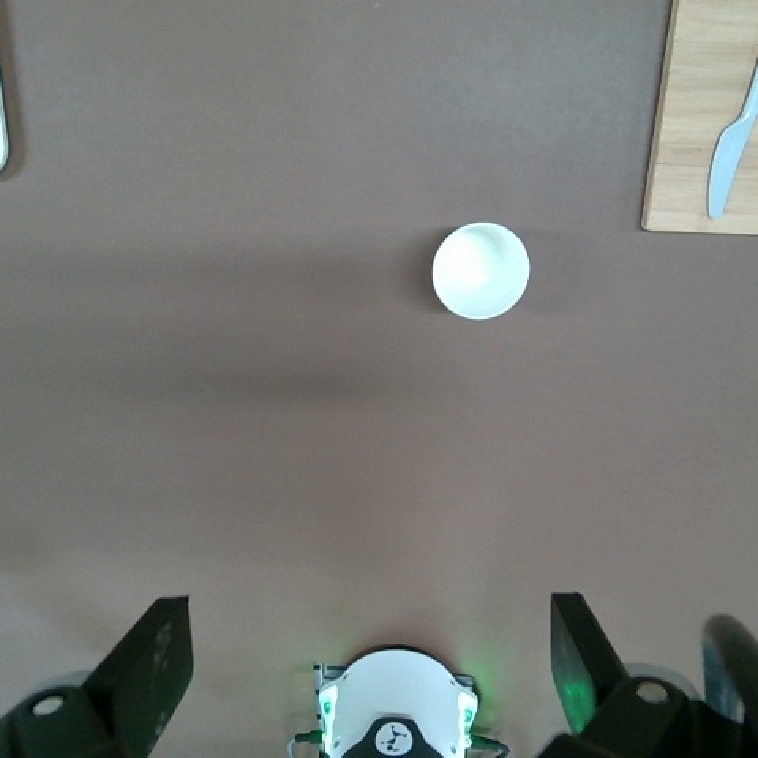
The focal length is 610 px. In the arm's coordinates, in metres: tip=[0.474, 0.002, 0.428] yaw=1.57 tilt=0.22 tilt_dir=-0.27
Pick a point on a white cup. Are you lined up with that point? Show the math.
White cup: at (482, 264)
Going straight down, the gripper lands at: (420, 296)
Gap right in the picture: about 0.056 m
Gap up in the picture: about 0.030 m
Picture right, in the arm's axes = (cos(yaw), sin(yaw)) = (cos(1.57), sin(1.57)) = (0.001, 1.000)
Picture up, in the arm's axes = (-sin(yaw), cos(yaw)) = (-1.000, 0.001)
Move = gap right * picture right + gap up * picture up = 0.056 * (0.001, 1.000) + 0.030 * (-1.000, 0.001) = (-0.030, 0.056) m
New position = tip + move = (0.474, 0.002) + (-0.030, 0.056) = (0.444, 0.058) m
Distance to move = sqrt((-0.030)^2 + 0.056^2) = 0.064 m
Lined up (within 0.02 m)? 0.064 >= 0.02, so no
